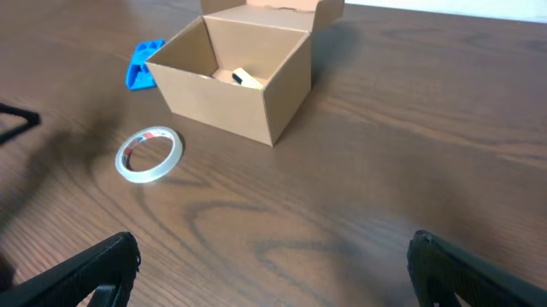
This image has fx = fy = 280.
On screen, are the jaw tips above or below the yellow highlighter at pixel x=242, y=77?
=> In the photo, the jaw tips are below the yellow highlighter at pixel x=242, y=77.
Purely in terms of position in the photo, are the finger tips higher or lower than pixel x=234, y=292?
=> In the photo, the finger tips appear higher than pixel x=234, y=292.
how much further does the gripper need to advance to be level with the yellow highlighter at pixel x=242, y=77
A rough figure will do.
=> The along-axis distance from the fingertips to the yellow highlighter at pixel x=242, y=77 works out to 40 cm.
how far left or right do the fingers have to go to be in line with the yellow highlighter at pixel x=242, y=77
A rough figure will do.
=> The off-center distance of the yellow highlighter at pixel x=242, y=77 from the gripper centerline is 5 cm to the left.
